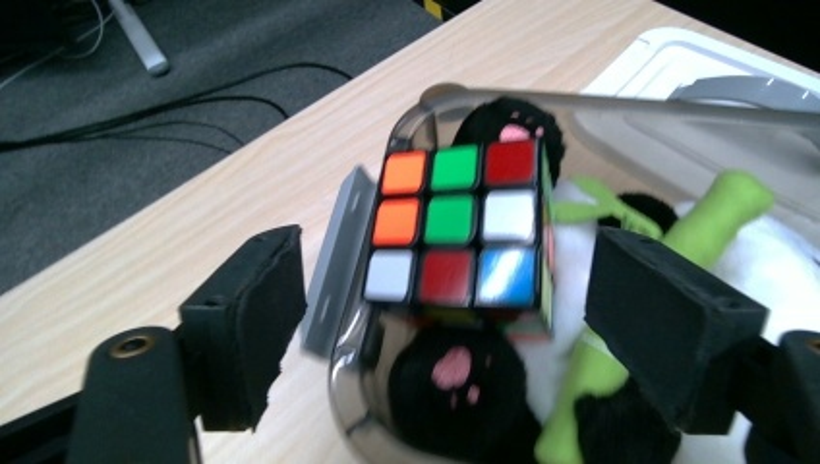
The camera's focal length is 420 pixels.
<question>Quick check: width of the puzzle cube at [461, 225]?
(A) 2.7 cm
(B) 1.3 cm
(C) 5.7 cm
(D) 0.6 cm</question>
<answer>(C)</answer>
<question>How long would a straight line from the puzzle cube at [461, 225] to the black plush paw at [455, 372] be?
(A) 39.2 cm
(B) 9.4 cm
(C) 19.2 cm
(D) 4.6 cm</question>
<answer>(D)</answer>
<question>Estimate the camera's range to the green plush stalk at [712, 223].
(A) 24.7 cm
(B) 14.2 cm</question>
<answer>(B)</answer>
